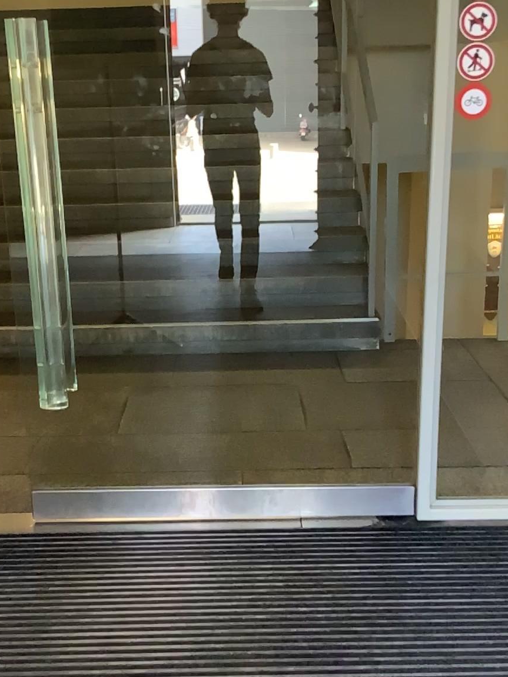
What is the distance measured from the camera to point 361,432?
368cm

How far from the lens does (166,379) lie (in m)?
4.32

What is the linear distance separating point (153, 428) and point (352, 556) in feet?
3.86

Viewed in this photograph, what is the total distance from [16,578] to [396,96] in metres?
2.97

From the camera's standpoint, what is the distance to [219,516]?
116 inches

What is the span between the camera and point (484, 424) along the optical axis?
3.70 meters

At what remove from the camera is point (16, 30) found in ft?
8.52

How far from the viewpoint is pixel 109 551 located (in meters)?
2.84

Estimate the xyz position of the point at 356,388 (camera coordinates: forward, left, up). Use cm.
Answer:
(420, -46, -22)

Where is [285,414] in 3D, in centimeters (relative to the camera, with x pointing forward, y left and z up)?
(387, -13, -31)

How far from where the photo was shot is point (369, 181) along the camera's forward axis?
4.66 metres

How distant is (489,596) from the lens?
257 cm

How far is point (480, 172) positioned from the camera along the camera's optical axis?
16.1 ft

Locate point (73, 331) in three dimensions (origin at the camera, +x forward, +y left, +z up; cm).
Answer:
(479, 92, 4)

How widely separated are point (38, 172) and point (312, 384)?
1876 millimetres
